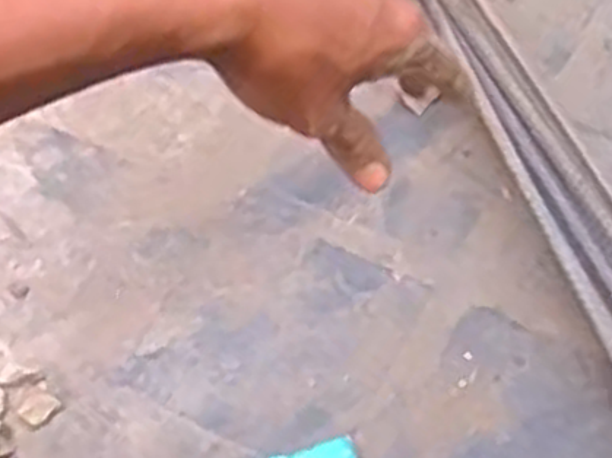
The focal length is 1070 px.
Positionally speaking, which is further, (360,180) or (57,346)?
(57,346)

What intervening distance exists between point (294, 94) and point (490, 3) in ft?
2.27

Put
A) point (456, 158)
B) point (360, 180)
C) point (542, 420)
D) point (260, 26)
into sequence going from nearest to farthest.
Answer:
point (260, 26)
point (360, 180)
point (542, 420)
point (456, 158)

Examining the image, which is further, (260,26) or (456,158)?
(456,158)

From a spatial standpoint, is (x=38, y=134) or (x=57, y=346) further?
(x=38, y=134)

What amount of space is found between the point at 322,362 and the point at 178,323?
122 millimetres

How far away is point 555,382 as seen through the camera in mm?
826

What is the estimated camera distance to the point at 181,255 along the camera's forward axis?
0.92 m

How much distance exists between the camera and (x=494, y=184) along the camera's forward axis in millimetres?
935

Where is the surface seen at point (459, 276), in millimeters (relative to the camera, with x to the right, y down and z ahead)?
(128, 39, 889)

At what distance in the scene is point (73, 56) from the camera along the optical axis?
34.7 cm

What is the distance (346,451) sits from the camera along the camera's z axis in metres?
0.78

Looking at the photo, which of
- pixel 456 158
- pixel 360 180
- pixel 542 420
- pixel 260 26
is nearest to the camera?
pixel 260 26

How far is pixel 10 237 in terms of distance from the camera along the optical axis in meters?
0.94

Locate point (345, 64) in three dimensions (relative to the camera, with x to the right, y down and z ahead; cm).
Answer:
(1.5, -6.0, 40.0)

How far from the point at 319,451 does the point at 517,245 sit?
0.26 m

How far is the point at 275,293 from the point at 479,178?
0.21m

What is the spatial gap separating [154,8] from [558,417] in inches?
22.03

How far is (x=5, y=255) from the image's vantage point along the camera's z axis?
3.052 feet

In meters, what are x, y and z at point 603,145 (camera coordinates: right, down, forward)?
(0.270, -0.076, 0.961)

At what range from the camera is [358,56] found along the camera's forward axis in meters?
0.40

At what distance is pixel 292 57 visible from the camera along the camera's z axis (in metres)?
0.38

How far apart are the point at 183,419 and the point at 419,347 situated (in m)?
0.19
